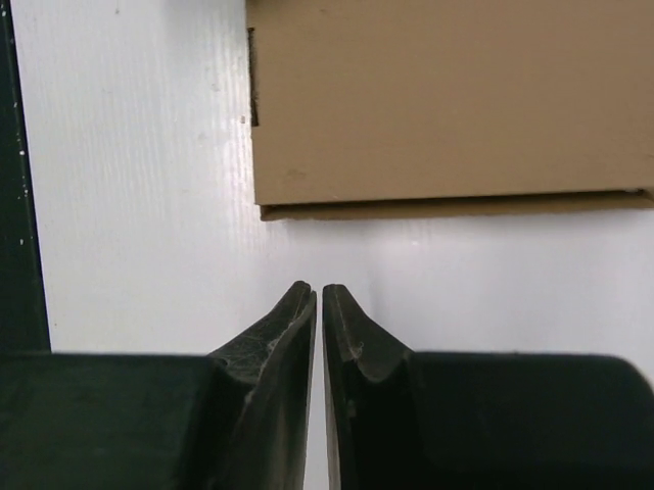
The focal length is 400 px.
**Question:** For the spot at pixel 248,344 and the spot at pixel 624,185, which is farther from the camera?
A: the spot at pixel 248,344 B: the spot at pixel 624,185
**Answer:** B

**Question:** What depth would a depth sensor at the camera report for the spot at pixel 356,258?
A: 0.067 m B: 0.125 m C: 0.234 m D: 0.438 m
**Answer:** C

**Question:** Looking from the camera, how much further away is the spot at pixel 151,70 than the spot at pixel 306,193?
A: 0.039 m B: 0.012 m C: 0.021 m
**Answer:** A

**Question:** Depth reading at the spot at pixel 336,197?
A: 0.201 m B: 0.785 m C: 0.397 m
**Answer:** A

**Question:** distance camera the spot at pixel 281,379
A: 0.106 m B: 0.035 m C: 0.061 m D: 0.186 m
**Answer:** C

**Question:** Distance from the spot at pixel 306,193 to the spot at pixel 281,379?
A: 0.149 m B: 0.069 m
**Answer:** A

**Question:** Could you work out the distance between the spot at pixel 151,70 and the spot at pixel 336,197?
A: 0.030 m B: 0.050 m C: 0.144 m D: 0.085 m
**Answer:** C

